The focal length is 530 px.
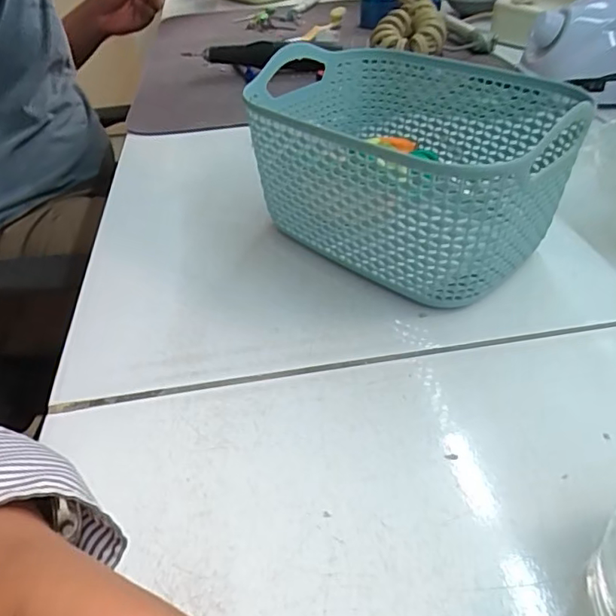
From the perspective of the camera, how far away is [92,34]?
86.6 cm

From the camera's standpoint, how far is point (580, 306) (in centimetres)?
26.6

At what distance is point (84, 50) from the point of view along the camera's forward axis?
89.7 cm

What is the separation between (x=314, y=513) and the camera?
191mm

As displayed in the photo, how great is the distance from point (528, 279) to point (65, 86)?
69.7cm

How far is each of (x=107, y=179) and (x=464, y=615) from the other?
735mm

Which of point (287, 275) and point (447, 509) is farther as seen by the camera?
point (287, 275)

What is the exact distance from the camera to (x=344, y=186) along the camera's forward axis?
25.3 centimetres

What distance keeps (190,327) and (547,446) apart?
0.567 feet

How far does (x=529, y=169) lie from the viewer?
0.213 meters

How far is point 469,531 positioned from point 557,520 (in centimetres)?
3.1

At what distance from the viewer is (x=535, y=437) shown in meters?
0.210

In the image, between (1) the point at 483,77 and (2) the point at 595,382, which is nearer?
(2) the point at 595,382

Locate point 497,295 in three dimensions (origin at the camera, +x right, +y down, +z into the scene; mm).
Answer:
(97, -6, 274)

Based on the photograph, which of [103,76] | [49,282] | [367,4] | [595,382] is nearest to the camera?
[595,382]

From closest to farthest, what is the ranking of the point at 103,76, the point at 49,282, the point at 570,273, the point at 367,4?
1. the point at 570,273
2. the point at 49,282
3. the point at 367,4
4. the point at 103,76

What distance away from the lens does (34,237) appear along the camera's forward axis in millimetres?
662

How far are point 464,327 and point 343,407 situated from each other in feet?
0.253

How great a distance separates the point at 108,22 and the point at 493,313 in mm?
838

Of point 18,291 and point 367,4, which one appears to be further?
point 367,4

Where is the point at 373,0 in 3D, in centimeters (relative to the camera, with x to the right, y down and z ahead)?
(7.8, -36.8, 63.9)

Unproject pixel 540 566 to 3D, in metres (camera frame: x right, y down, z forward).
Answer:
(0.075, 0.083, 0.172)

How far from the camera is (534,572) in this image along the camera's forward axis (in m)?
0.170
